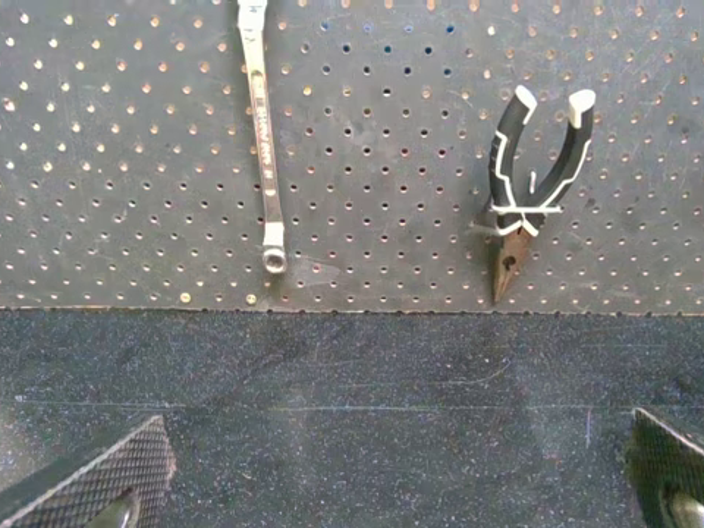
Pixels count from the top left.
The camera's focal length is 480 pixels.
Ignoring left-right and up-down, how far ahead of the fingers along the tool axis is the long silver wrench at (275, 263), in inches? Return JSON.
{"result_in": 9.6}
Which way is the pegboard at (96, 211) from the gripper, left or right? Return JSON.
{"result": "left"}
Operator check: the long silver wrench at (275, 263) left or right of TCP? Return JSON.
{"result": "left"}
